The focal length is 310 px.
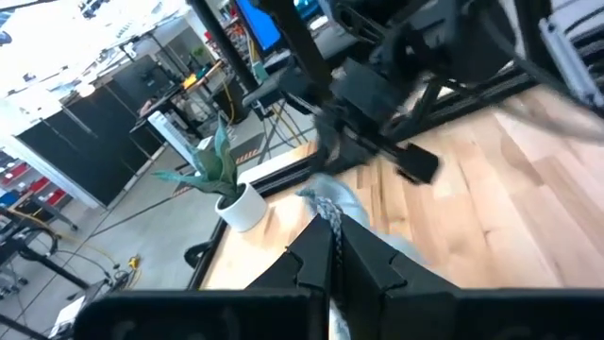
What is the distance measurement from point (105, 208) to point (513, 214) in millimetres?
5377

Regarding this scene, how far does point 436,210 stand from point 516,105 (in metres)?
0.248

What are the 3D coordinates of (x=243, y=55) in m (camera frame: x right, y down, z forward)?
(-0.206, -0.392, 1.017)

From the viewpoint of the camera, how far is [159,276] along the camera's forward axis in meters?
2.488

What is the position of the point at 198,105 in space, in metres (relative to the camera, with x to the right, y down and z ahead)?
(-1.439, -0.916, 4.138)

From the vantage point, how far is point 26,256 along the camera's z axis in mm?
2472

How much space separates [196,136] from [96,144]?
160.9cm

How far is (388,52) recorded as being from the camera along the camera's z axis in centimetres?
27.0

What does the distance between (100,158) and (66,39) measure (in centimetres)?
163.9

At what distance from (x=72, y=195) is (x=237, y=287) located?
505.3 centimetres

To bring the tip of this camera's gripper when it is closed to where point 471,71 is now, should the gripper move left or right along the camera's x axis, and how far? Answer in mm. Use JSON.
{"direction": "right", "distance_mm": 125}

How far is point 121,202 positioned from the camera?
4806 mm

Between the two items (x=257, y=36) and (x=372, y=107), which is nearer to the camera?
(x=372, y=107)

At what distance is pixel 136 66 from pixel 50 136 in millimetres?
1678

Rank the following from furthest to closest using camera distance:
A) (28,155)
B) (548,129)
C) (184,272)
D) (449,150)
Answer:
(28,155)
(184,272)
(449,150)
(548,129)

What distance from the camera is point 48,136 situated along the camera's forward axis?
4.112m

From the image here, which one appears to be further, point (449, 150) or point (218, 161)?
point (218, 161)

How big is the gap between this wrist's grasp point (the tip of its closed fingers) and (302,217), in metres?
0.515

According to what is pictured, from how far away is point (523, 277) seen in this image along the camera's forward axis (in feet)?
1.055

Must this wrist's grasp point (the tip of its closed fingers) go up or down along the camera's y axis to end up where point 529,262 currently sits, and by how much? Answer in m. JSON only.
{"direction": "down", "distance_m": 0.078}

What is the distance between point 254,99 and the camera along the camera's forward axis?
102.6 centimetres

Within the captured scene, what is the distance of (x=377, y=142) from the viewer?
30.0 centimetres

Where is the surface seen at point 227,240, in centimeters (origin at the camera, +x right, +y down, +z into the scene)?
(-18.0, 15.8, 71.7)

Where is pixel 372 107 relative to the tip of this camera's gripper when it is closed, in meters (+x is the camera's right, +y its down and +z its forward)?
(0.048, -0.075, 0.151)

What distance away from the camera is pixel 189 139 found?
4.089 metres

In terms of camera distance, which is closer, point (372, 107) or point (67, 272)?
point (372, 107)

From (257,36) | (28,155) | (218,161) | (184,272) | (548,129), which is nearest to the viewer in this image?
(548,129)
